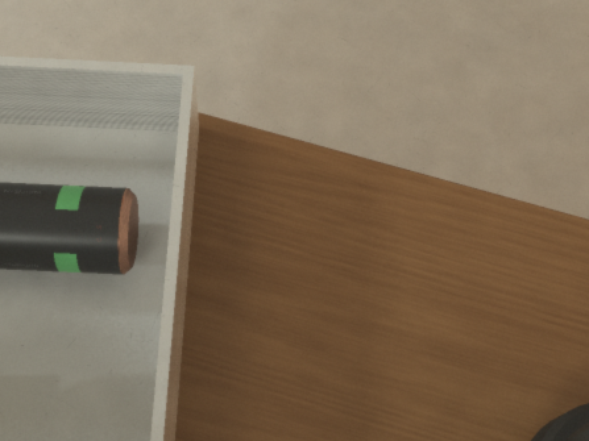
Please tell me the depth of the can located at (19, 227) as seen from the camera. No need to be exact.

Approx. 49 cm.

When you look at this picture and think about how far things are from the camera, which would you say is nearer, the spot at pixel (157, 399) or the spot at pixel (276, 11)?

The spot at pixel (157, 399).

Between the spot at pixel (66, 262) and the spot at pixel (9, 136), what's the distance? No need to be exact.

Approx. 12 cm.

